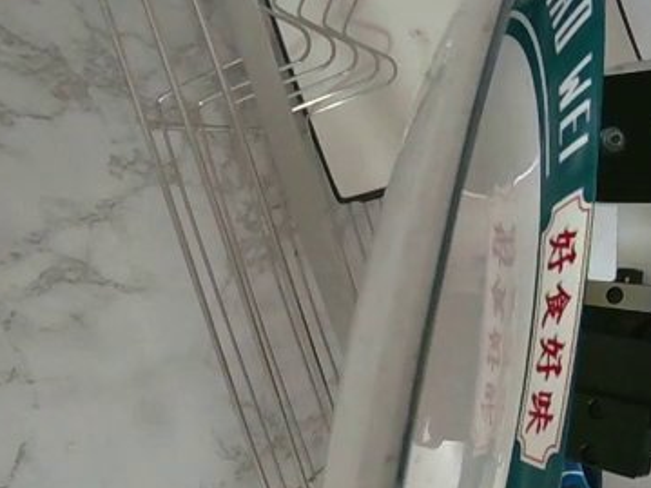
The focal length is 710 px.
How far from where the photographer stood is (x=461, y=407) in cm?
18.3

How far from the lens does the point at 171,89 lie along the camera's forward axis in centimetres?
40.8

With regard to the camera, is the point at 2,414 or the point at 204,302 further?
the point at 204,302

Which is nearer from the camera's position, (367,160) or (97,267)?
(97,267)

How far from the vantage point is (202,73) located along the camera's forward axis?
0.437 m

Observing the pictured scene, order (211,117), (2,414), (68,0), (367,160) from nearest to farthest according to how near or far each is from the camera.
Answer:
1. (2,414)
2. (68,0)
3. (211,117)
4. (367,160)

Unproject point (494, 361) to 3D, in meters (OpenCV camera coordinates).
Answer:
(0.045, 0.031, 0.186)

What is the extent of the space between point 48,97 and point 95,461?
0.164 metres

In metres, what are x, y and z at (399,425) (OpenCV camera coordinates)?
(0.006, 0.015, 0.058)

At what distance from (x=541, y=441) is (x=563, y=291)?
0.041 meters

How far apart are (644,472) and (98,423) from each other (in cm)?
20.9

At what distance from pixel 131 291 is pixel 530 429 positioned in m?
0.208

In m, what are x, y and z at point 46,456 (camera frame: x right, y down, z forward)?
(-0.108, 0.082, 0.266)

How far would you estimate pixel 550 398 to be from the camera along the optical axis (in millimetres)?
187

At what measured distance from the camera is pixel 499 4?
7.5cm

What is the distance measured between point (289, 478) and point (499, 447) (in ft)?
0.746

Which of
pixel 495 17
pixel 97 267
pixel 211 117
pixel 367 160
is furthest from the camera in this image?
pixel 367 160

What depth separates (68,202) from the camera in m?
0.318

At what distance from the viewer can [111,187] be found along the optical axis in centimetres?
34.4

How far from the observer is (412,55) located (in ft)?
1.570

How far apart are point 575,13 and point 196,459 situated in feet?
0.868

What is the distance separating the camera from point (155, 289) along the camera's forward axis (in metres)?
0.346

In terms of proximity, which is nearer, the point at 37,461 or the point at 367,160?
the point at 37,461
